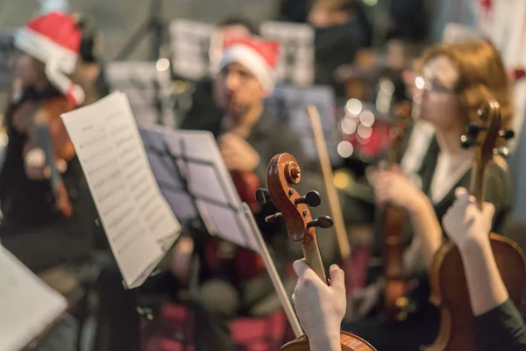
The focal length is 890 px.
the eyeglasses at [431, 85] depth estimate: 2.17m
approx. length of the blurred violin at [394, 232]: 0.56m
